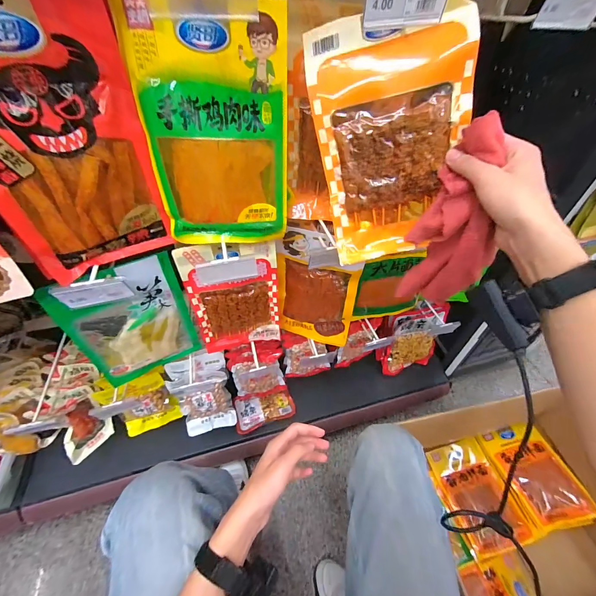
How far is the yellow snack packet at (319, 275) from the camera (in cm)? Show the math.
Edges: (319, 221), (320, 343)
True size ≈ 26.0 cm
Apparent size = √((320 - 319)² + (343 - 221)²) = 122 px
Focal length ≈ 290 px
Depth = focal length · true size / apparent size = 290 · 26.0 / 122 = 61.8 cm
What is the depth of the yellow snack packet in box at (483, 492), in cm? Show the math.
Edges: (448, 444), (508, 550)
True size ≈ 34.4 cm
Apparent size = √((508 - 448)² + (550 - 444)²) = 122 px
Depth = focal length · true size / apparent size = 290 · 34.4 / 122 = 81.8 cm
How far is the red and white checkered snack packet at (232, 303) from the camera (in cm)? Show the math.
Edges: (223, 243), (223, 351)
True size ≈ 21.3 cm
Apparent size = 351 - 243 = 108 px
Depth = focal length · true size / apparent size = 290 · 21.3 / 108 = 57.2 cm
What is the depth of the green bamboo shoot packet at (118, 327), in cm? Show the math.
Edges: (44, 311), (173, 264)
True size ≈ 24.0 cm
Apparent size = √((173 - 44)² + (311 - 264)²) = 137 px
Depth = focal length · true size / apparent size = 290 · 24.0 / 137 = 50.8 cm
